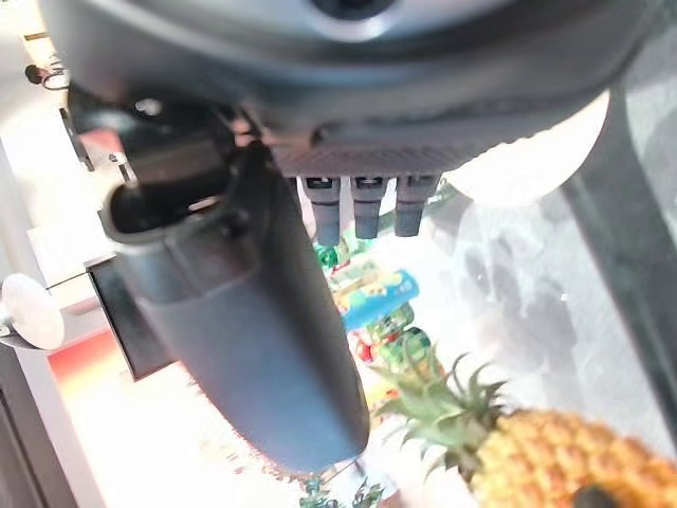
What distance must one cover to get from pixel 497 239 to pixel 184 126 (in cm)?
41.0

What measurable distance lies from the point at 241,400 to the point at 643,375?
41.3 cm

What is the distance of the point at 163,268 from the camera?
5.4 cm

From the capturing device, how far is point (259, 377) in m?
0.069

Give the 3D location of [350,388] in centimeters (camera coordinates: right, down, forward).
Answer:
(0.4, 3.3, 8.3)

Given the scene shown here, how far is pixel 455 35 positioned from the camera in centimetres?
4.2

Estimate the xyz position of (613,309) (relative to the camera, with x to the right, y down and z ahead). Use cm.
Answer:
(27.1, 4.5, 30.9)

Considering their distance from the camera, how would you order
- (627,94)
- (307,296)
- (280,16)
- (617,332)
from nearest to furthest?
(280,16) → (307,296) → (627,94) → (617,332)

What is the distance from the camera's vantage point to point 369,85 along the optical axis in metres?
0.047

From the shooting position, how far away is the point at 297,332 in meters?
0.067

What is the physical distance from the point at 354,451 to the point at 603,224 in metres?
0.312

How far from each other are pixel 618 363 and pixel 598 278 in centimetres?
10.0

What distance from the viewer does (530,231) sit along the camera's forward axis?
349 mm

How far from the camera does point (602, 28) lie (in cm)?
4.5

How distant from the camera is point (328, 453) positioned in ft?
0.276

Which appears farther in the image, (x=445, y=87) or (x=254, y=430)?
(x=254, y=430)

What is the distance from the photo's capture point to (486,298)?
458mm

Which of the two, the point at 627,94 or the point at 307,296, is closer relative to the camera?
the point at 307,296

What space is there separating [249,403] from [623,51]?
0.316ft

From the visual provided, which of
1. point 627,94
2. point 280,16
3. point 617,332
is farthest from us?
point 617,332

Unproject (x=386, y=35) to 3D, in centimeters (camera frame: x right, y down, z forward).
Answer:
(0.7, -3.0, 4.2)

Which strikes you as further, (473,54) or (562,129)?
(562,129)

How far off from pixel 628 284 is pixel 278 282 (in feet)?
1.161
